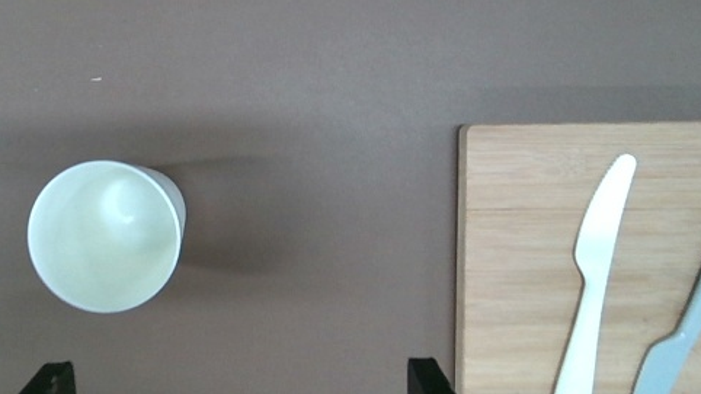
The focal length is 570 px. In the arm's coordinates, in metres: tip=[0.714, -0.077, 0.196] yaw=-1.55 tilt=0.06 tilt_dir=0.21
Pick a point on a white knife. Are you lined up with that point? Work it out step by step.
White knife: pixel (592, 292)
Spot straight below the gripper: (262, 241)
Gap right in the image ≈ 0.204 m
Gap up in the image ≈ -0.031 m
Image right, in the arm's axes = (cos(yaw), sin(yaw)) = (cos(-1.55), sin(-1.55)) = (0.021, -1.000)
Image up, in the arm's axes = (-sin(yaw), cos(yaw)) = (1.000, 0.021)
Move = gap right · image right + gap up · image up = 0.204 · (0.021, -1.000) + (-0.031) · (1.000, 0.021) = (-0.027, -0.205) m
New position = tip + move = (0.714, -0.077) + (-0.027, -0.205) = (0.687, -0.282) m
Distance to move = √((-0.027)² + (-0.205)²) = 0.207 m
Lined up (within 0.02 m)? 0.207 ≥ 0.02, so no
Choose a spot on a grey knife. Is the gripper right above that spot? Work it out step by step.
Grey knife: pixel (687, 329)
Spot straight below the gripper: (262, 241)
Gap right in the image ≈ 0.264 m
Gap up in the image ≈ -0.055 m
Image right, in the arm's axes = (cos(yaw), sin(yaw)) = (cos(-1.55), sin(-1.55)) = (0.021, -1.000)
Image up, in the arm's axes = (-sin(yaw), cos(yaw)) = (1.000, 0.021)
Move = gap right · image right + gap up · image up = 0.264 · (0.021, -1.000) + (-0.055) · (1.000, 0.021) = (-0.049, -0.265) m
New position = tip + move = (0.714, -0.077) + (-0.049, -0.265) = (0.665, -0.342) m
Distance to move = √((-0.049)² + (-0.265)²) = 0.269 m
Lined up (within 0.02 m)? 0.269 ≥ 0.02, so no
